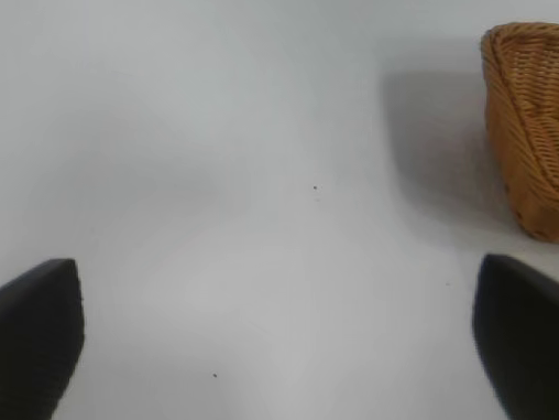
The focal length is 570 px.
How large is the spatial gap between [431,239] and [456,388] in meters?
0.115

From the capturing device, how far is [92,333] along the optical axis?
14.85 inches

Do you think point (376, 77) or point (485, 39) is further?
point (376, 77)

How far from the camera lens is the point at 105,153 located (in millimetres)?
472

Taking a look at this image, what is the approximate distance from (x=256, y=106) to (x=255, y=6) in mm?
157

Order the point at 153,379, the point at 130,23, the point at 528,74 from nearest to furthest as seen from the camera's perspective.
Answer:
1. the point at 153,379
2. the point at 528,74
3. the point at 130,23

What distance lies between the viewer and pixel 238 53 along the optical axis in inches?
22.09

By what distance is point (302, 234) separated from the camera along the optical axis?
43.7 centimetres

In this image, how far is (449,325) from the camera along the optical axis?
0.398 meters

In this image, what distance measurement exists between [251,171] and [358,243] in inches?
4.25

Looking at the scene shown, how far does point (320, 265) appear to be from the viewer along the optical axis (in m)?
0.421

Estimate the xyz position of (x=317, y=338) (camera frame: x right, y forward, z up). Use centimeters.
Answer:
(2.5, 38.5, -8.6)

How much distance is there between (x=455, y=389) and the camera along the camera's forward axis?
371mm

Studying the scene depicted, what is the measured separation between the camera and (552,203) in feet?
1.201

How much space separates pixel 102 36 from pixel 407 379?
0.424 m

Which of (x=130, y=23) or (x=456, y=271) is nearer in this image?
(x=456, y=271)

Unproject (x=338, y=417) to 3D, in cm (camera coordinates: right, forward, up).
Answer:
(3.6, 35.5, -12.6)

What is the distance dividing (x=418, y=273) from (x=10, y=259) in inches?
11.51

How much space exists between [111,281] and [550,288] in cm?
34.3

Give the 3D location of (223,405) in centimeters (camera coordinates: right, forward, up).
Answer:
(-3.4, 35.5, -11.8)

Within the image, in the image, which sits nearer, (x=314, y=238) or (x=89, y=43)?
(x=314, y=238)

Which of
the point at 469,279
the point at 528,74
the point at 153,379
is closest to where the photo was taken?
the point at 153,379

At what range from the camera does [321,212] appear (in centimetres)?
45.2
